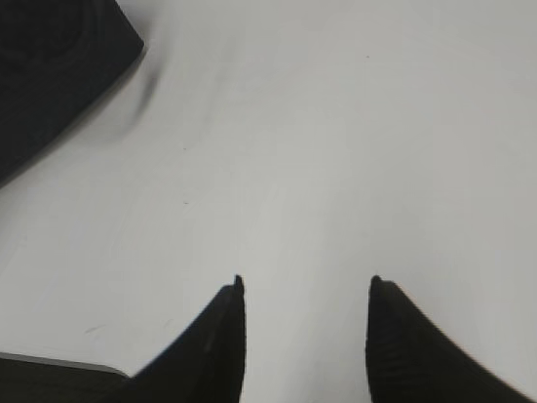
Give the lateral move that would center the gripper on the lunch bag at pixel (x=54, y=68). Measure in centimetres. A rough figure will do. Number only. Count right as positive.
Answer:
-20
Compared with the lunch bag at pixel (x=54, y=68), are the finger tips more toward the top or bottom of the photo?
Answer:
bottom
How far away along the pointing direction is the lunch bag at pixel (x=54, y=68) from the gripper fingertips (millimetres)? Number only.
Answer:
319
